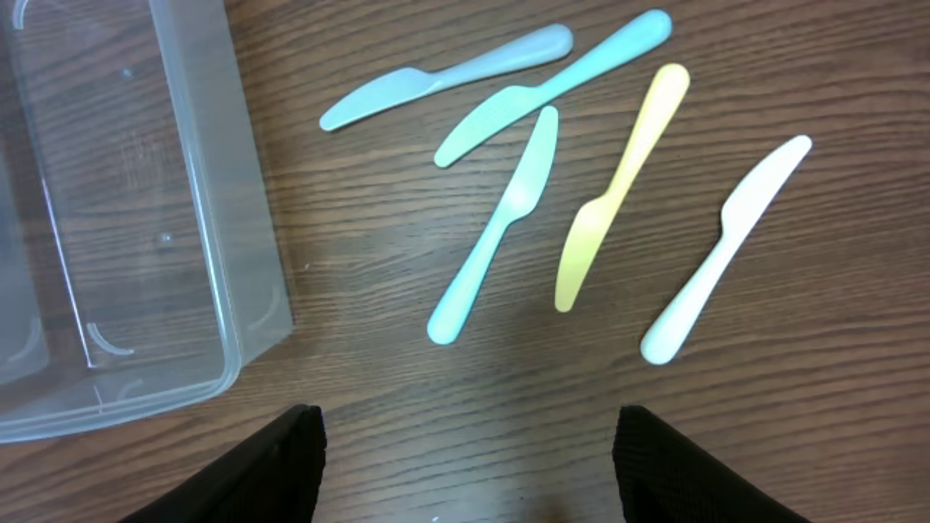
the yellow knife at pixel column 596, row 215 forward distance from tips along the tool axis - 219 mm
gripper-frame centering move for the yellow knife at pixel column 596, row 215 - Right 86 mm / down 30 mm
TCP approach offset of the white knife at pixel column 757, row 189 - 220 mm
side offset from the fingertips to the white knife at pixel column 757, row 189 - Right 188 mm
